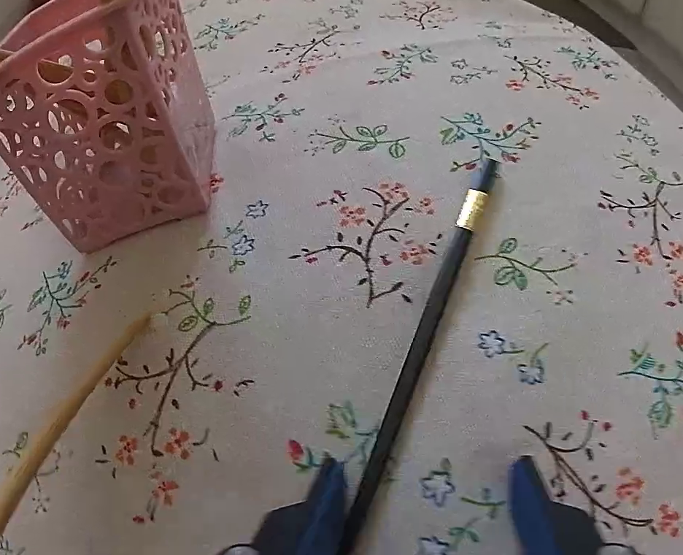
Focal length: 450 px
Say the depth of the spot at pixel <98, 372>. I need it in inches. Round it. Leave out the unit. Answer: 6
Say the depth of the spot at pixel <399, 112>. I need it in inches. Round it. Leave out the unit. Answer: 8
Say the depth of the spot at pixel <326, 320>. I need it in inches. Round it. Leave out the unit. Answer: 6
Say the depth of the spot at pixel <396, 42>. I need it in inches. Round it. Leave out the unit. Answer: 10
